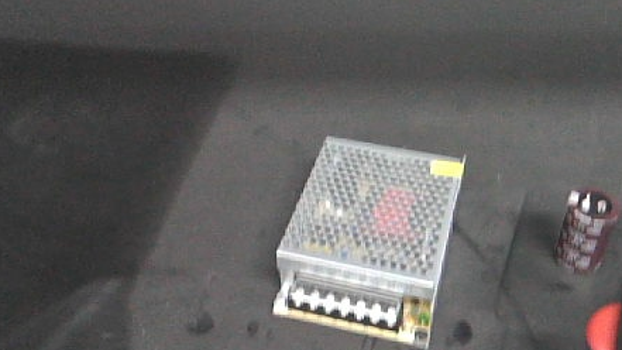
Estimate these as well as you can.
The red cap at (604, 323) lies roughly 25.0 centimeters from the fingertips.
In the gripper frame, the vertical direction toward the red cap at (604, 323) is down.
